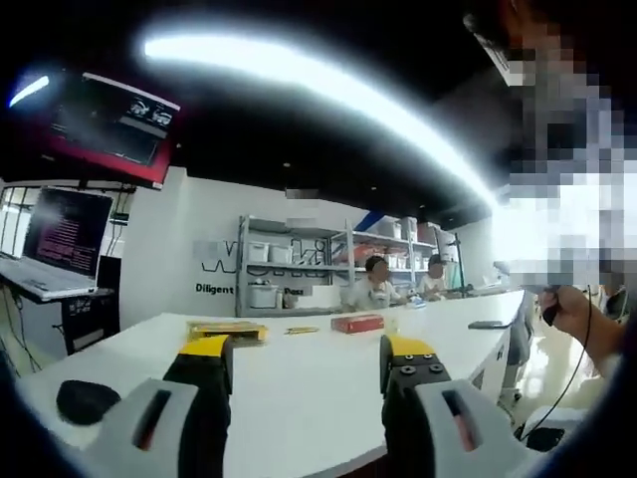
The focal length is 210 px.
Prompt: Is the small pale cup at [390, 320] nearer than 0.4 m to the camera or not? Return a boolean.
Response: false

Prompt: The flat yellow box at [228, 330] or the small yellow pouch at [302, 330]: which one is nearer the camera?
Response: The flat yellow box.

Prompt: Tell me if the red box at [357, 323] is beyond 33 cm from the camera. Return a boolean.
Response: true

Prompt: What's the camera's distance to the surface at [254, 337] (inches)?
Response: Close to 23.6 in.

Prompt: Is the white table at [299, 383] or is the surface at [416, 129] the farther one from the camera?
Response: My answer is the surface at [416, 129].

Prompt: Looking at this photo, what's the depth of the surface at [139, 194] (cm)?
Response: I'd estimate 221.3 cm.

